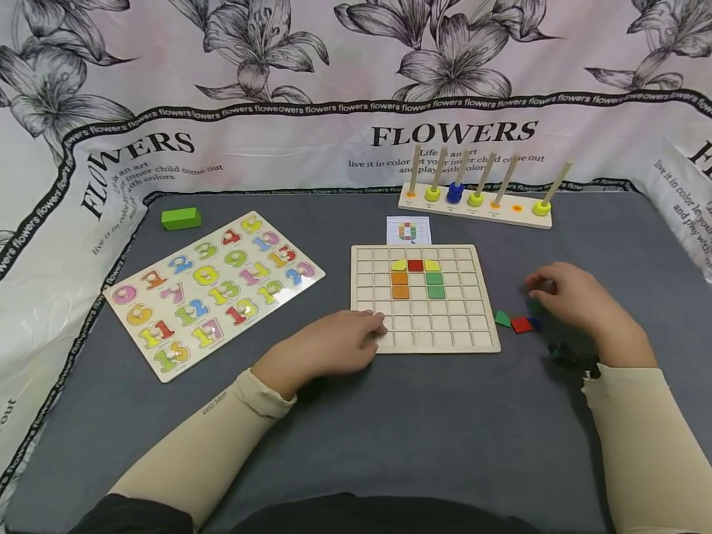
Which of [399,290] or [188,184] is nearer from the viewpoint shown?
[399,290]

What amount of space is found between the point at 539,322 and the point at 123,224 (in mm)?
712

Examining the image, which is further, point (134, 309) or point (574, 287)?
point (134, 309)

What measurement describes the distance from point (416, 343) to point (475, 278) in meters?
0.166

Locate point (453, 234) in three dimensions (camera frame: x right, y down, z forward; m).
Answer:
(0.183, -0.066, 0.668)

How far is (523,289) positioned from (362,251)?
278 mm

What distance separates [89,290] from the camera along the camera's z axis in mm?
562

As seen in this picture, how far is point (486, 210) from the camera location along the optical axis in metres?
0.692

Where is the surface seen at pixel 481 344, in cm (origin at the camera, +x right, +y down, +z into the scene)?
(19.0, 12.9, 53.9)

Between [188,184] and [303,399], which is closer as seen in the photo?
[303,399]

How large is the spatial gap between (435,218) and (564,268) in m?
0.249

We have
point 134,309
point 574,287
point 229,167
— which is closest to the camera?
point 574,287

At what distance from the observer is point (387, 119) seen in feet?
2.058

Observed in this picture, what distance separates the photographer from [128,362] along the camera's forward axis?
0.530 metres

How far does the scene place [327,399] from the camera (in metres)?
0.501

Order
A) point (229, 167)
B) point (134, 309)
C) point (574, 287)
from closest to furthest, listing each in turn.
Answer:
point (574, 287), point (134, 309), point (229, 167)

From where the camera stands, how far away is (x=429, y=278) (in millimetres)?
608

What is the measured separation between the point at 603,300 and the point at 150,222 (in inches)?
30.58

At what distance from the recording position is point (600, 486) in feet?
1.386

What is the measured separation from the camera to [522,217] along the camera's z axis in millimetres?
682

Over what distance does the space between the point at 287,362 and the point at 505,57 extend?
587 mm

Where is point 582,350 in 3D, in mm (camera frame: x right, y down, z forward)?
(295, 120, 465)

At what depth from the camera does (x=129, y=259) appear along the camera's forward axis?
2.146 feet
